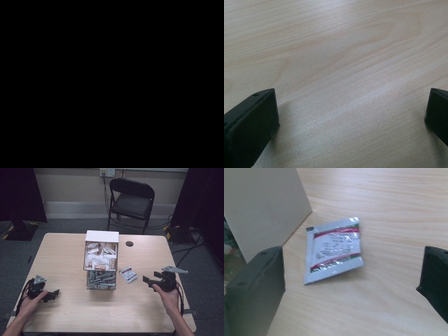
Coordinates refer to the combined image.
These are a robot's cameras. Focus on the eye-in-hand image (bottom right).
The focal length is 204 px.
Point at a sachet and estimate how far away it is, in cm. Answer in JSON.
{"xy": [333, 249], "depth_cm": 23.5}
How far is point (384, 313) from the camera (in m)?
0.186
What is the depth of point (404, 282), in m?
0.200
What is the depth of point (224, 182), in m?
0.182
